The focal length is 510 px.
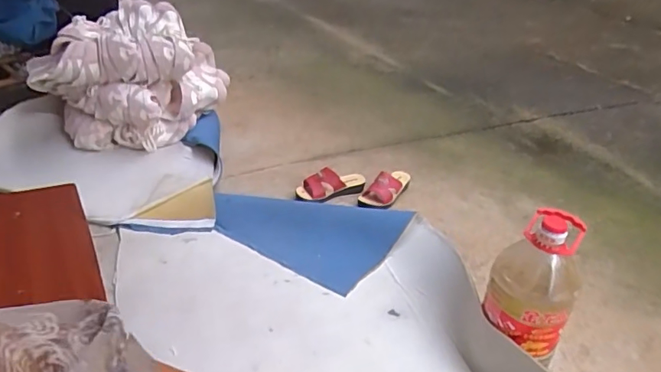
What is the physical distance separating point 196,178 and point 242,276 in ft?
1.431

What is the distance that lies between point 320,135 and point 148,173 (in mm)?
621

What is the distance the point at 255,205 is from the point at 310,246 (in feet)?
0.679

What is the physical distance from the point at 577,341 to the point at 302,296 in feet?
1.982

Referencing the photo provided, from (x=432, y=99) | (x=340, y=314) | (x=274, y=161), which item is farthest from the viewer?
(x=432, y=99)

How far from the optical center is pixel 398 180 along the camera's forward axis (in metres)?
1.498

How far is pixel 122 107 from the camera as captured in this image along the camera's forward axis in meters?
1.511

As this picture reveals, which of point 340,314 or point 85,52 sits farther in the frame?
point 85,52

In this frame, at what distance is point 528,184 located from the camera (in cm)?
164.6

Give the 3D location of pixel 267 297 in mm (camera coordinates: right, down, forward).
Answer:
(-144, 254, 1154)

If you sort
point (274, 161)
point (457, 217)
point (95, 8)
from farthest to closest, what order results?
point (95, 8)
point (274, 161)
point (457, 217)

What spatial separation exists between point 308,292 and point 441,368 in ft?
1.107

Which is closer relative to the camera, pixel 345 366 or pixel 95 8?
pixel 345 366

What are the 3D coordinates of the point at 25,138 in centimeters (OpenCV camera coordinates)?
(-99.3, -15.6, 164.6)

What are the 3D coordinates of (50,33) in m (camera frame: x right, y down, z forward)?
(-0.923, -0.502, 1.663)

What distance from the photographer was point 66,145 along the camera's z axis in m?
1.632

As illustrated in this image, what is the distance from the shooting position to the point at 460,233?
1.418m

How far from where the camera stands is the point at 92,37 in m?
1.507

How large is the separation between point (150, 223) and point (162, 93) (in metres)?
0.500

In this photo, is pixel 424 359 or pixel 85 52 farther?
pixel 85 52

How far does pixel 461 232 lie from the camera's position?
4.657 ft

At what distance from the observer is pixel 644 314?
3.891 feet

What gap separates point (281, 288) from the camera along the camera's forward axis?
3.845 ft
